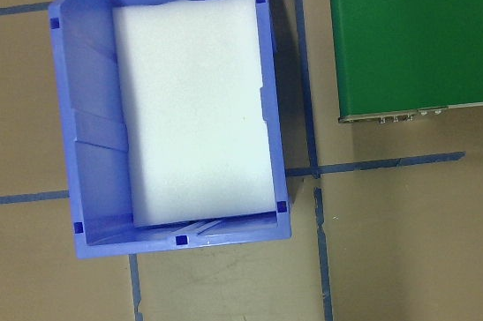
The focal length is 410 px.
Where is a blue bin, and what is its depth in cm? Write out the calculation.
Location: (94, 134)
Edge pixels: (62, 125), (276, 103)
Apparent size = √((276 − 62)² + (125 − 103)²) = 215 px
Physical size ≈ 20.3 cm
Depth = focal length × physical size ÷ apparent size = 410 × 20.3 ÷ 215 = 38.7 cm
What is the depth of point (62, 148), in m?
0.52
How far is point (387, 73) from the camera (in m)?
0.43
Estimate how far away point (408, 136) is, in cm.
50.0
